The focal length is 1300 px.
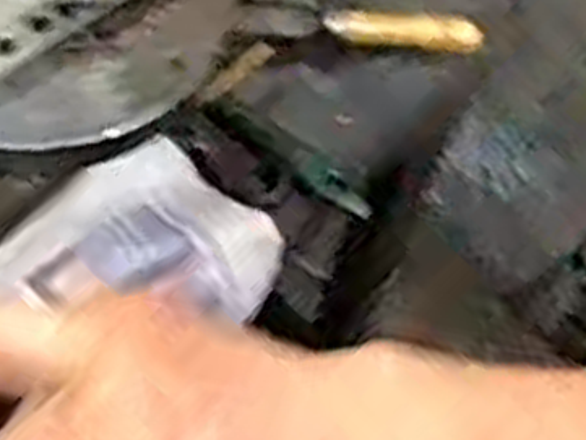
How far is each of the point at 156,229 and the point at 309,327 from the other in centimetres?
36.0

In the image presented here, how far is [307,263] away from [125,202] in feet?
1.08

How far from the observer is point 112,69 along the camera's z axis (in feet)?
1.87

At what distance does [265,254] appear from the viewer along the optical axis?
27.51 inches

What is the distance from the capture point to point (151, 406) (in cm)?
33.2

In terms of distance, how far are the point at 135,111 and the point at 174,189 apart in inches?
4.35

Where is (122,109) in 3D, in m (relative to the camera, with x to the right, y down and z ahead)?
(-0.076, -0.049, 0.571)

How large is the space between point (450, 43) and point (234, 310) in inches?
8.02

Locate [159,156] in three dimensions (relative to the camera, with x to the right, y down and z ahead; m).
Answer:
(-0.070, -0.033, 0.680)

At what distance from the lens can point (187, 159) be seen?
0.69m

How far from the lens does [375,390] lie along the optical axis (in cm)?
37.6

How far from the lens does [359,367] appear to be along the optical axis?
1.234 feet

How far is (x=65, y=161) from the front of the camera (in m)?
0.56

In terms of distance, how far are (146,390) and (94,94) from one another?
0.26 metres

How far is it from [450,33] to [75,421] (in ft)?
1.52

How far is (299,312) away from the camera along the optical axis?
3.252 ft

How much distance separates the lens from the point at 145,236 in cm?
66.0

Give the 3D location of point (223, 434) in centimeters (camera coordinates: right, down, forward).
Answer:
(-1.8, 5.5, 33.8)
